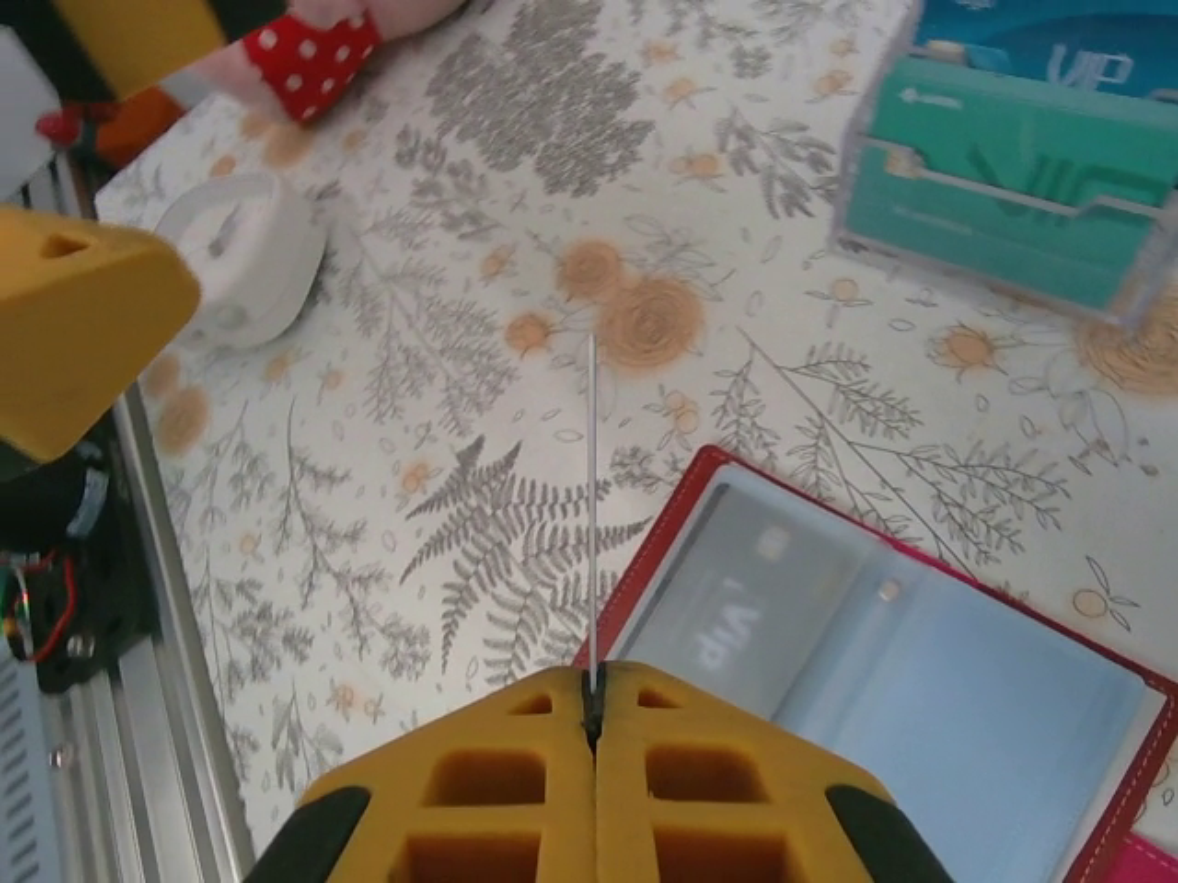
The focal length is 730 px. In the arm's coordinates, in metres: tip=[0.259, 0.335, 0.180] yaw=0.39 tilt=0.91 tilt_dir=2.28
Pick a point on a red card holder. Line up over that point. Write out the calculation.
Red card holder: pixel (1107, 850)
Going straight down, the gripper lands at: (785, 720)
Offset right in the image ≈ 0.081 m
Offset up in the image ≈ -0.033 m
Image right, in the arm's axes = (cos(yaw), sin(yaw)) = (cos(0.39), sin(0.39)) = (0.925, 0.380)
Image up, in the arm's axes = (-sin(yaw), cos(yaw)) = (-0.380, 0.925)
Move = offset right * image right + offset up * image up = 0.081 * (0.925, 0.380) + (-0.033) * (-0.380, 0.925) = (0.087, 0.000) m
Target = tip + move = (0.259, 0.335) + (0.087, 0.000) = (0.346, 0.335) m
Length of the move = sqrt(0.087^2 + 0.000^2) = 0.087 m
Lined up before the move (within 0.02 m)? 0.087 >= 0.02, so no
